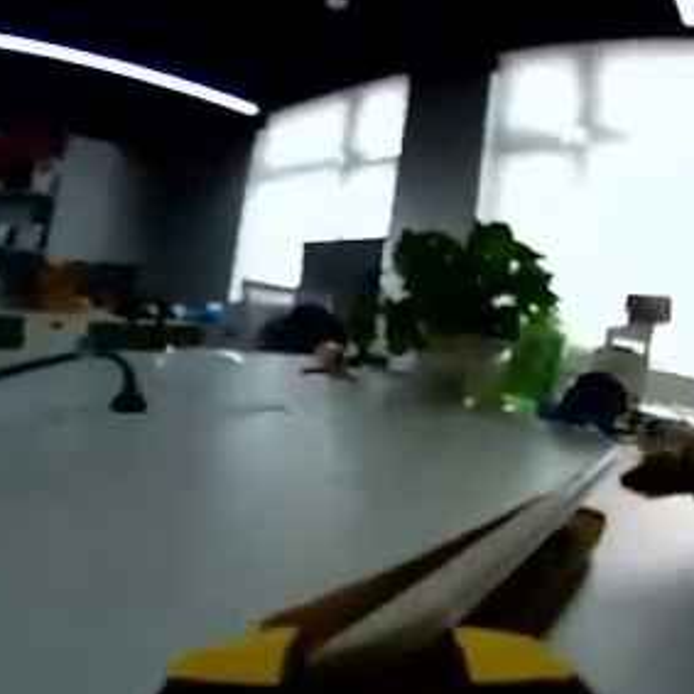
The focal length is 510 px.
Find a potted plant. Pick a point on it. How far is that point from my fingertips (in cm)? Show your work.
Where the fingertips would meet: pixel (366, 603), depth ~ 12.4 cm
Potted plant: pixel (469, 290), depth ~ 97.6 cm
Ahead = object depth - fingertip depth = 97.6 - 12.4 = 85.2 cm
Right of the fingertips ~ 18.4 cm
Down from the fingertips ~ -27.5 cm
Total distance = sqrt(ahead**2 + right**2 + down**2) = sqrt(85.2**2 + 18.4**2 + (-27.5)**2) = 91.4 cm
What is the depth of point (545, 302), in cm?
93.9
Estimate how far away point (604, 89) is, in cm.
219.8
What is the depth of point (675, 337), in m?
2.118
